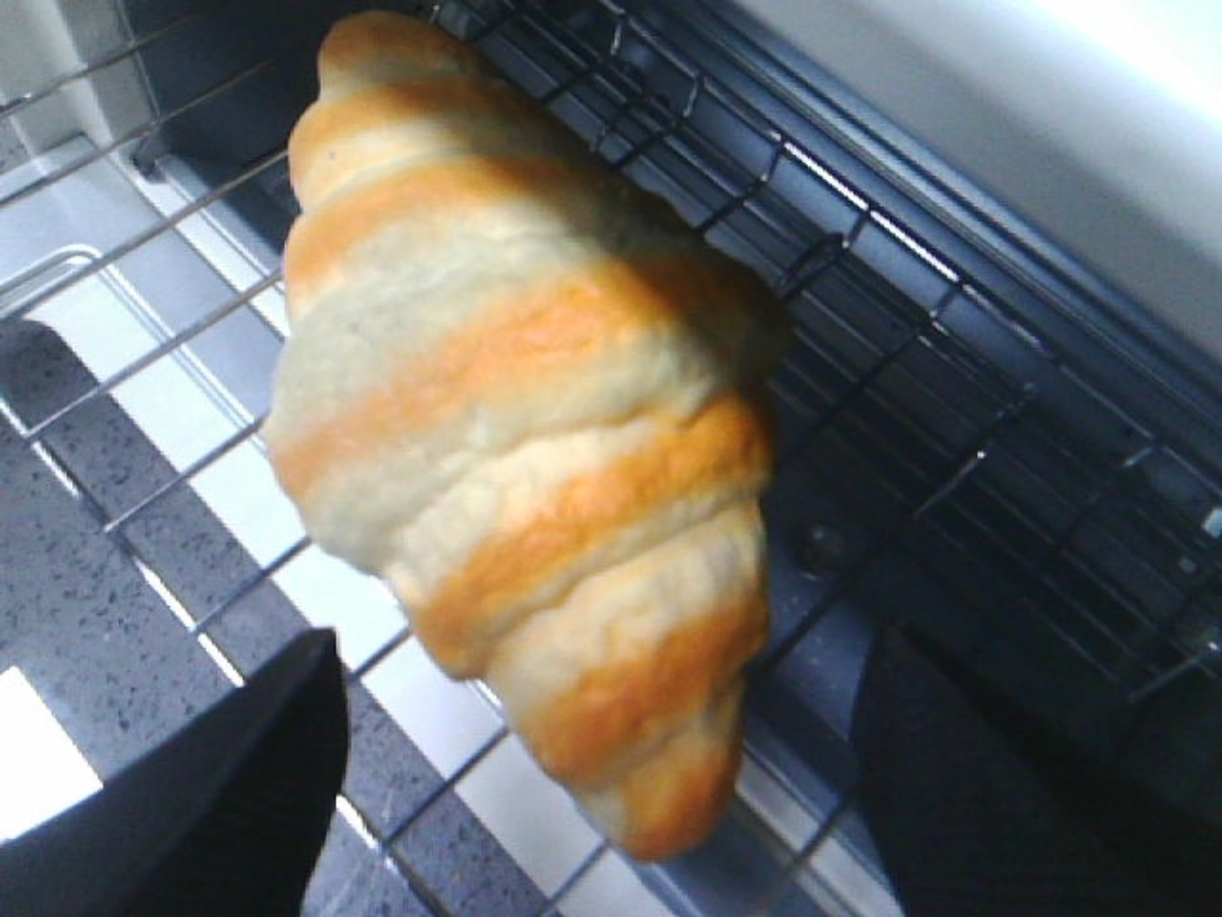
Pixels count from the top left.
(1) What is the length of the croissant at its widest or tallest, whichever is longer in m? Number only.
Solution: 0.106
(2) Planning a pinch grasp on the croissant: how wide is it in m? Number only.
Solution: 0.069
